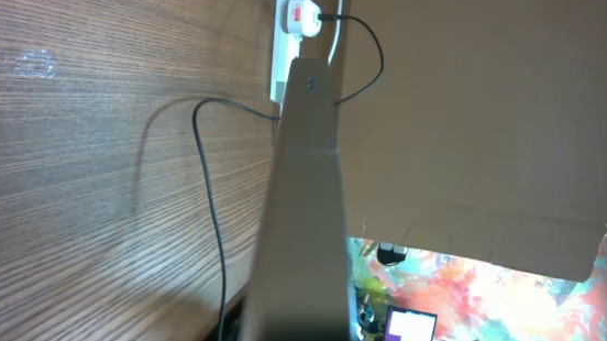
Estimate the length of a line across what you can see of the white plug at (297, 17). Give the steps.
Physical span: about 4.5 cm
Opposite edges: (287, 17), (318, 17)
Span in pixels = 318 - 287 = 31 px
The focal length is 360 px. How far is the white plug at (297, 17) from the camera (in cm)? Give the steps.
Depth = focal length * physical span / span in pixels = 360 * 4.5 / 31 = 52.3 cm
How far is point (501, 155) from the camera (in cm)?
84.3
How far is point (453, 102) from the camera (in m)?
0.85
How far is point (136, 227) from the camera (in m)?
0.34
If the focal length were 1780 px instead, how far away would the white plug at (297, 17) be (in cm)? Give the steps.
Depth = focal length * physical span / span in pixels = 1780 * 4.5 / 31 = 258.4 cm
